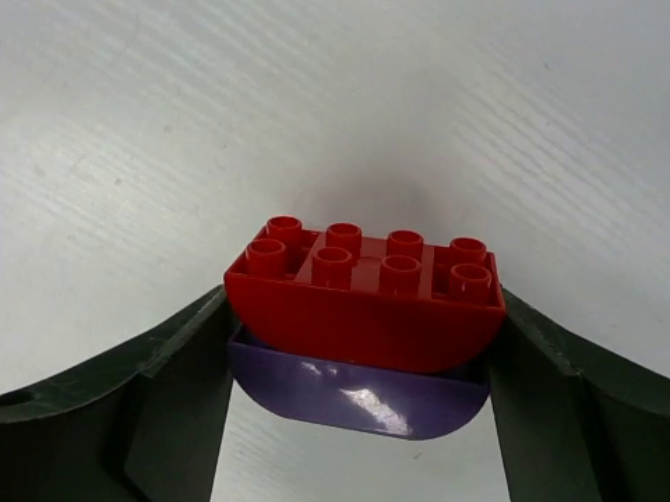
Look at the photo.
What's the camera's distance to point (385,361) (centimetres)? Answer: 11.8 centimetres, roughly.
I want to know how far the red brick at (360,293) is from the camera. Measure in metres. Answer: Approximately 0.111 metres.
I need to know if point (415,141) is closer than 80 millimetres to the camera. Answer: No
